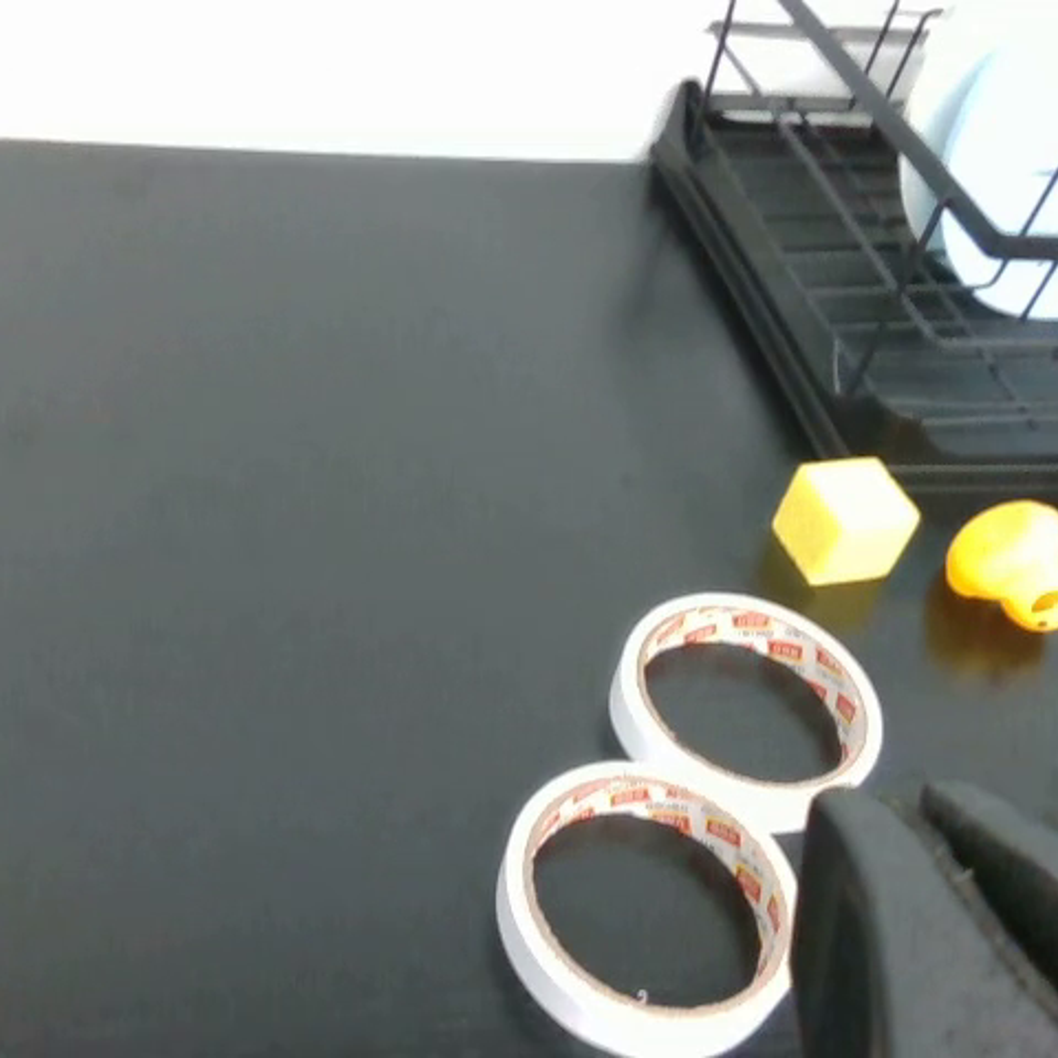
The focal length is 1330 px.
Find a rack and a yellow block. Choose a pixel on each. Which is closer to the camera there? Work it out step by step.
Rack: at (898, 369), depth ≈ 64.6 cm
Yellow block: at (845, 523), depth ≈ 52.3 cm
Comparison: 52.3 < 64.6
Answer: yellow block
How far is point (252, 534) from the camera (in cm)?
51.8
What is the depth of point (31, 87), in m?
0.698
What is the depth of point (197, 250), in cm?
65.2
